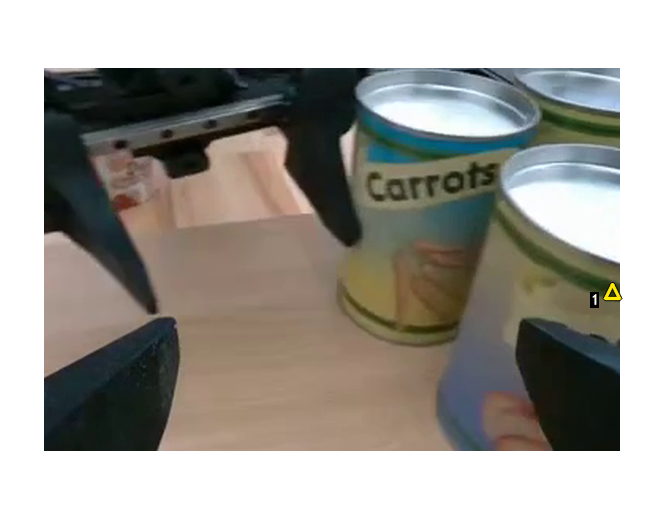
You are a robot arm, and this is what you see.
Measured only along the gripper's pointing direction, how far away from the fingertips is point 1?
0.7 centimeters
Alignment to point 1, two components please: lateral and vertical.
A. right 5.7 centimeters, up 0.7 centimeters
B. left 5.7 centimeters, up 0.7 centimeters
A
